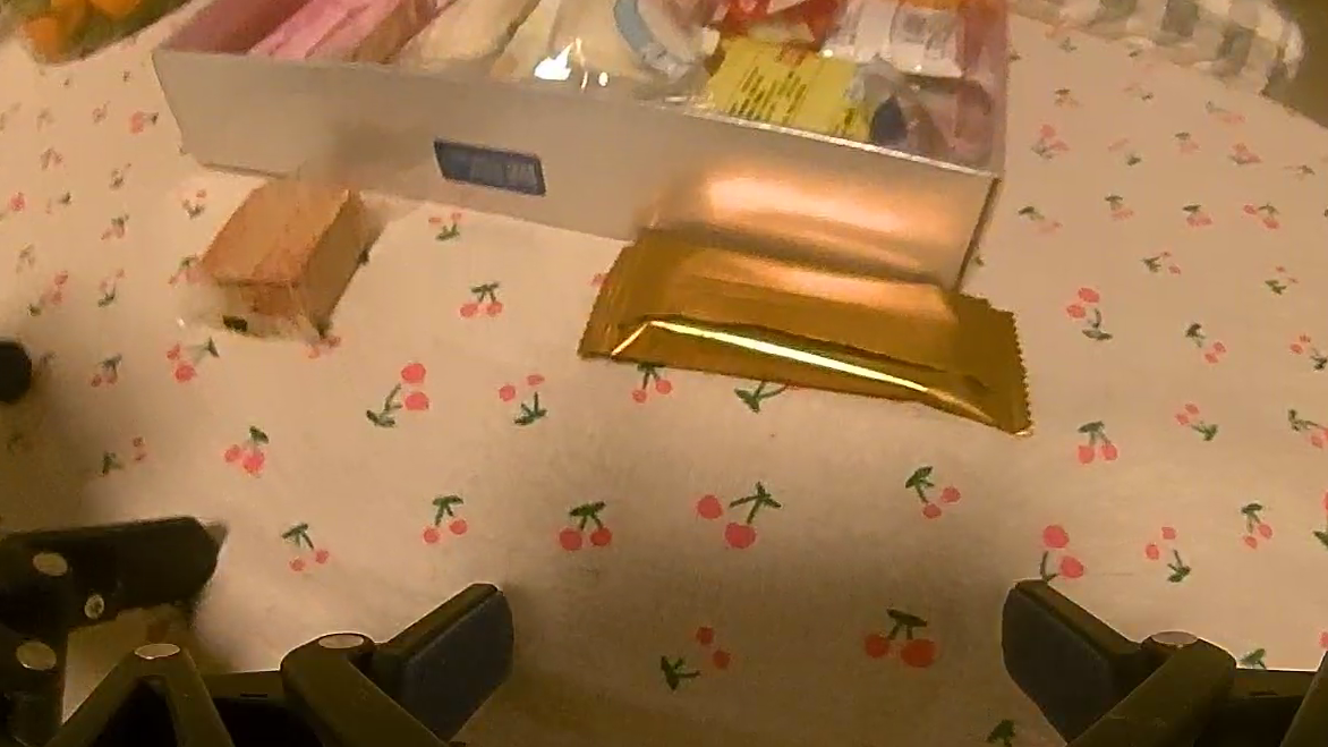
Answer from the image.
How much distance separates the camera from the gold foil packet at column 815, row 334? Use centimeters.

In camera coordinates, the gold foil packet at column 815, row 334 has a depth of 19.1 centimeters.

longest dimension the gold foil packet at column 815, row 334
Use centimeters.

Judging from the image, the gold foil packet at column 815, row 334 is about 10.6 centimeters long.

